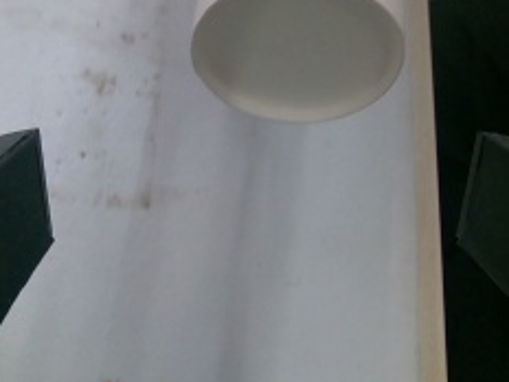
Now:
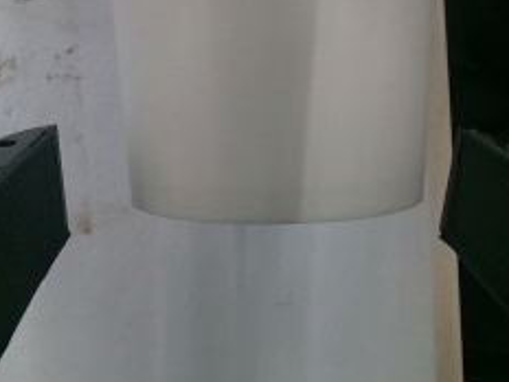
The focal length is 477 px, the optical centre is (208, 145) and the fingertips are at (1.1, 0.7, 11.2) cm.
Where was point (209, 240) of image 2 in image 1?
[238, 223]
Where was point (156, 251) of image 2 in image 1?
[196, 228]
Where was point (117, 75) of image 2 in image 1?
[186, 97]
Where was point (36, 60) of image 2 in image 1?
[130, 80]
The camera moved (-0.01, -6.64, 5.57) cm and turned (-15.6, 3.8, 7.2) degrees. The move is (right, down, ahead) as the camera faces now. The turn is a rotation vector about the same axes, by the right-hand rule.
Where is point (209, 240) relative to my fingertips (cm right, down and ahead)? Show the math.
In image 1: (238, 223)
Lens distortion: small
With the camera's turn undone = (238, 223) rotated by (15.6, -3.8, -7.2) degrees = (207, 90)
Parallax in y = 90 − 240 = -150 px
Pixels from centre = 90 − 145 = -55 px
Depth = (focal length × move down − pixels from centre × move ahead) ÷ parallax = (477 × (-6.64) − (-55) × 5.57) ÷ (-150) = (-3167.28 − (-306.35)) ÷ (-150) = -2860.93 ÷ (-150) = 19.1 cm
Right of the camera = (x − centre x) × depth ÷ focal length = (209 − 208) × 19.1 ÷ 477 = 0.0 cm
Down from the camera = (y − centre y) × depth ÷ focal length = (240 − 145) × 19.1 ÷ 477 = 3.8 cm
Offset = (right, down, depth) − fingertips = (0.0, 3.8, 19.1) − (1.1, 0.7, 11.2) = (-1.1, 3.1, 7.9) cm
Would the fingertips close on that exact spot? no
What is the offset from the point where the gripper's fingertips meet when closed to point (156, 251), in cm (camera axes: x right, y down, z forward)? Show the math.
In image 1: (196, 228)
Lens distortion: small
With the camera's turn undone = (196, 228) rotated by (15.6, -3.8, -7.2) degrees = (167, 100)
Parallax in y = 100 − 251 = -151 px
Pixels from centre = 100 − 145 = -45 px
Depth = (focal length × move down − pixels from centre × move ahead) ÷ parallax = (477 × (-6.64) − (-45) × 5.57) ÷ (-151) = (-3167.28 − (-250.65)) ÷ (-151) = -2916.63 ÷ (-151) = 19.3 cm
Right of the camera = (x − centre x) × depth ÷ focal length = (156 − 208) × 19.3 ÷ 477 = -2.1 cm
Down from the camera = (y − centre y) × depth ÷ focal length = (251 − 145) × 19.3 ÷ 477 = 4.3 cm
Offset = (right, down, depth) − fingertips = (-2.1, 4.3, 19.3) − (1.1, 0.7, 11.2) = (-3.2, 3.6, 8.1) cm
Would the fingertips close on that exact spot? no
